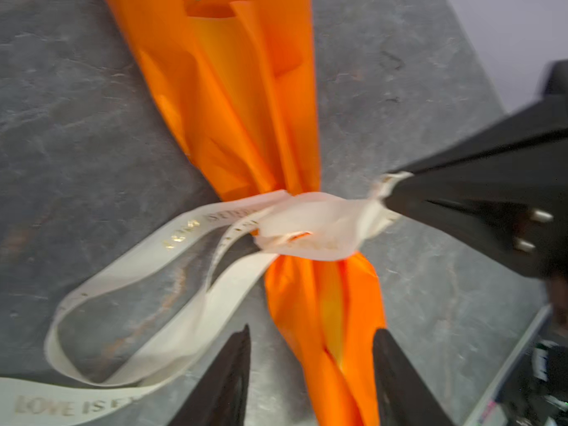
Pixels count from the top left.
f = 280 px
What left-right shift would put the TCP in line with the cream ribbon seen at 315,219? Tell me briefly.
Something like 0.9 centimeters right.
How far away from the viewer does the cream ribbon seen at 315,219 sit? Tell me briefly.
Looks like 18.7 centimeters.
